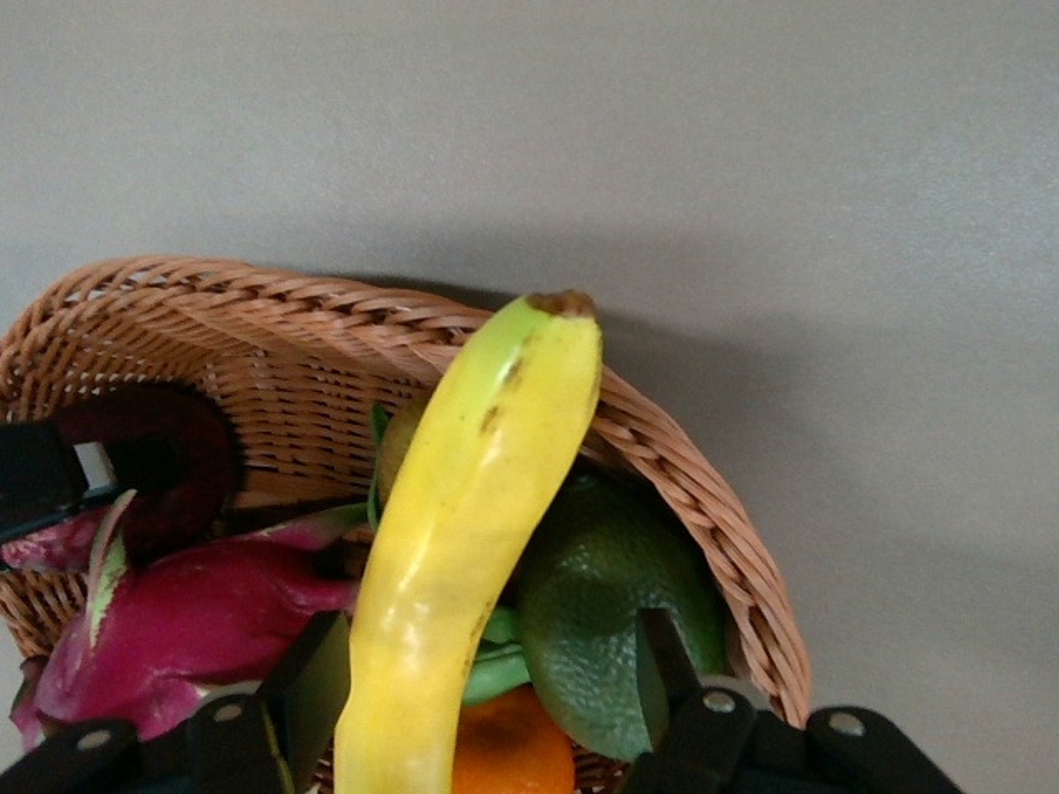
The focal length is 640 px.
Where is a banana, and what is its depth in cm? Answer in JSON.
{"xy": [508, 412], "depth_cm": 14.5}
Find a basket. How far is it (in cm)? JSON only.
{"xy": [295, 351], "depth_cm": 26.4}
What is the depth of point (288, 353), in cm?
26.7
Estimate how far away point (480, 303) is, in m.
0.251
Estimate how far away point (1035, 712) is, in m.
0.217
